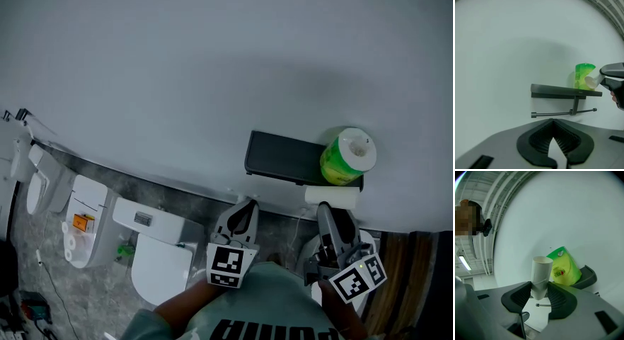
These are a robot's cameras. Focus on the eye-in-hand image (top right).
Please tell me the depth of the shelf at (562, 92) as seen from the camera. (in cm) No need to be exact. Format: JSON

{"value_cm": 15}

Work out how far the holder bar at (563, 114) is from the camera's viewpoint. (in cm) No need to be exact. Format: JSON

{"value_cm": 18}

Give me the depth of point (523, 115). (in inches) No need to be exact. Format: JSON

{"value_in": 9}

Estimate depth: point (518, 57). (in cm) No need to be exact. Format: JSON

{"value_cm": 23}

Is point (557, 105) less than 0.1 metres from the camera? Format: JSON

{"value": false}

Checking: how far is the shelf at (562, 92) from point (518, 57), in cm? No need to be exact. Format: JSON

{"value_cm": 20}

